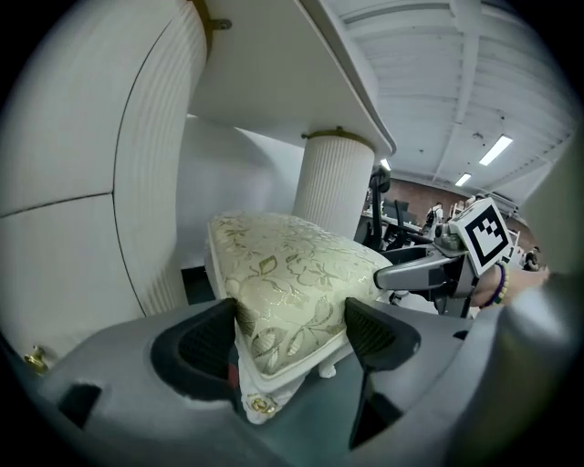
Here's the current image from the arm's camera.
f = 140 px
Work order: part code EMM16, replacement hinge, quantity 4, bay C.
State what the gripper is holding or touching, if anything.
The gripper's jaws are on either side of the cream floral padded seat, apparently gripping it.
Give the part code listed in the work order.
EMM16
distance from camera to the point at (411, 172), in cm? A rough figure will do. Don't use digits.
Four hundred thirty-six centimetres.
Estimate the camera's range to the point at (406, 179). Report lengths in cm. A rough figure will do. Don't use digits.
Four hundred fifty-nine centimetres.
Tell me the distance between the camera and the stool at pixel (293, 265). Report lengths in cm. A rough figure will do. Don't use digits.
Ten centimetres.
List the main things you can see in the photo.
Cushioned stool, white desk or vanity, gripper, black-and-white marker, person's wrist with bracelet, ceiling lights
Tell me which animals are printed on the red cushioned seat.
None; it's cream with a leafy floral pattern.
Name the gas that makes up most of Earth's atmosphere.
Nitrogen
